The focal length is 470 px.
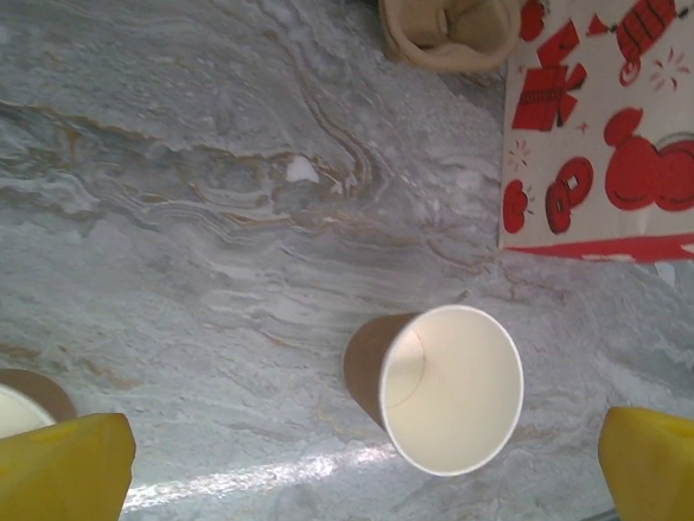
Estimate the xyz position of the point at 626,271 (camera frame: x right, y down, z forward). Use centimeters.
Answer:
(25.5, 1.0, 41.6)

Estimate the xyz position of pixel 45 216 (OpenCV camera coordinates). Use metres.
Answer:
(-0.166, -0.024, 0.257)

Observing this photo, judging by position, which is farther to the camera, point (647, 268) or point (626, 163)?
point (647, 268)

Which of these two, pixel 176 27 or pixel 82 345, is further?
pixel 176 27

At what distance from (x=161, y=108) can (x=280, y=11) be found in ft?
0.344

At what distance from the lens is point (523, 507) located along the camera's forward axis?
14.27 inches

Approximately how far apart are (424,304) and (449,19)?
21.5 cm

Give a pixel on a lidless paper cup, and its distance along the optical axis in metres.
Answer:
(447, 387), 0.300 metres

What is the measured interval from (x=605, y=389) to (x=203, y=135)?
38.5 cm

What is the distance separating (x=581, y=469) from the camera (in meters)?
0.386

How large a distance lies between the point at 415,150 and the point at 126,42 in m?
0.199

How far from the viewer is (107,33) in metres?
0.272

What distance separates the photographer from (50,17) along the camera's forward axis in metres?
0.262

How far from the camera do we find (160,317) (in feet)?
0.905

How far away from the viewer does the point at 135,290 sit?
0.892 feet

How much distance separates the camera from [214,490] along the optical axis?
0.282 meters

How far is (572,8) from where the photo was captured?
1.035 feet
